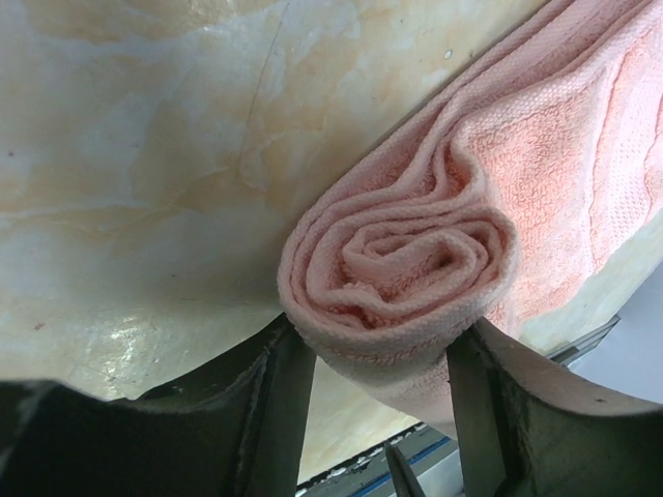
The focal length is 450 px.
**Question:** Is my end effector aligned on the salmon towel at pixel (463, 230) inside 3 centimeters?
**Answer:** no

